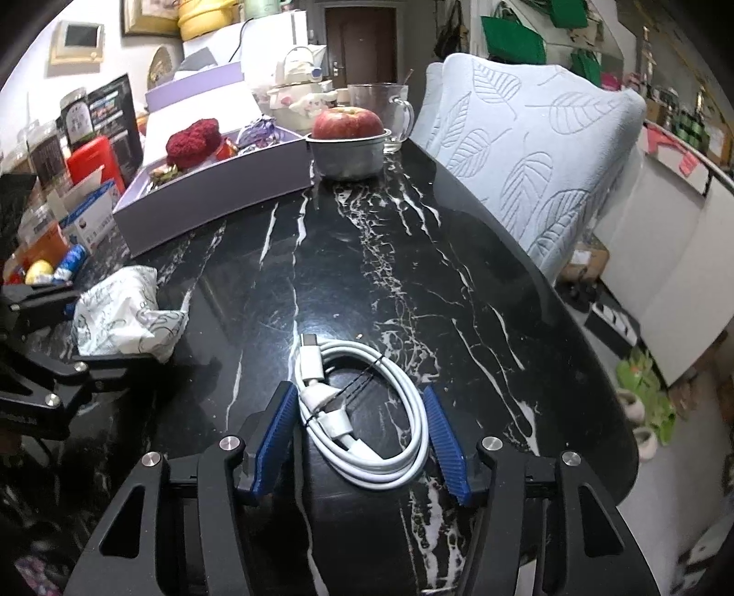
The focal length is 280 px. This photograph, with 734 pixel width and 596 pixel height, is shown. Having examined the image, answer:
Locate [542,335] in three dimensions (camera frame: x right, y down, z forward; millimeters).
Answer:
(111, 14, 148)

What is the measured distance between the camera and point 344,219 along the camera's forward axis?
23.6cm

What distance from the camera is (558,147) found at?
0.246 m

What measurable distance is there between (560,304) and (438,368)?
11.1 cm

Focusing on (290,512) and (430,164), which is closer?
(290,512)

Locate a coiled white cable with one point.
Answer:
[363,413]

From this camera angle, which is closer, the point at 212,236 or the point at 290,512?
the point at 290,512

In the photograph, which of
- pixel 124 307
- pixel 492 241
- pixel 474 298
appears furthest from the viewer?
pixel 492 241

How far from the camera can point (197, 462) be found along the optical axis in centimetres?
6.7

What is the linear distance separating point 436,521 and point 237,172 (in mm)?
310

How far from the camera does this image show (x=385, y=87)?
286 millimetres

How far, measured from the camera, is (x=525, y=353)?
140 mm

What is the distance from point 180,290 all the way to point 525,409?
9.43 inches

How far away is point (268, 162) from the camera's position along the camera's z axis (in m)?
0.248

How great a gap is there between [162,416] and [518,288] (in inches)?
9.30

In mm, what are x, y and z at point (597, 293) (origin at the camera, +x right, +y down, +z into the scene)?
(1232, -103, 1086)

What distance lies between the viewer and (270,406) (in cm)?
9.7

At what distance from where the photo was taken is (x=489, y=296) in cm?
17.0
